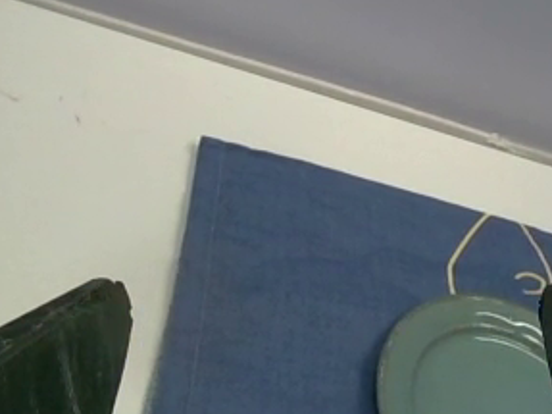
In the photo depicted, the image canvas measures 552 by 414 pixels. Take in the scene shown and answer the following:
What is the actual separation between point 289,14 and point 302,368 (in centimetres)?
36.8

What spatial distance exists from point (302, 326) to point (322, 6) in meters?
0.33

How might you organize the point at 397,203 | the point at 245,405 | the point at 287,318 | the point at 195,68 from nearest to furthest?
the point at 245,405 < the point at 287,318 < the point at 397,203 < the point at 195,68

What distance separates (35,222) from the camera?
0.54m

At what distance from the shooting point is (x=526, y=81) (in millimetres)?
762

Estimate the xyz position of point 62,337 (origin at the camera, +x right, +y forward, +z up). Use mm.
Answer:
(-33, 123, -21)

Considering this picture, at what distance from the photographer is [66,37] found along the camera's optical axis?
69.0cm

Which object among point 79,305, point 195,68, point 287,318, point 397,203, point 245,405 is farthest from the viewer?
point 195,68

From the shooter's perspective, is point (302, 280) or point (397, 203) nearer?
point (302, 280)

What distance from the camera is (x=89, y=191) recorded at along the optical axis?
0.57 m

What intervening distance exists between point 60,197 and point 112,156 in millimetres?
61

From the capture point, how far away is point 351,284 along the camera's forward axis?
0.58 metres

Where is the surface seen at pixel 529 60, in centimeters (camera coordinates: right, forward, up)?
(25.9, 74.4, 15.0)

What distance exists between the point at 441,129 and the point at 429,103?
0.03 meters

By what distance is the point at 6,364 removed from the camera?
105 mm

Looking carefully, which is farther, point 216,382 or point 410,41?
point 410,41

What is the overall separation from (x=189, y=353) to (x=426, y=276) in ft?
0.71

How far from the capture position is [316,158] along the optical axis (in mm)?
680

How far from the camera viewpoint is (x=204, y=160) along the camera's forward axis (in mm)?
625

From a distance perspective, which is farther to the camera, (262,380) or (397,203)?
(397,203)

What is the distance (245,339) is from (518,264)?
0.28m

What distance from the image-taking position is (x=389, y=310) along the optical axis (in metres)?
0.57

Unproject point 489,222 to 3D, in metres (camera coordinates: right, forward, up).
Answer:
(0.200, 0.687, -0.014)
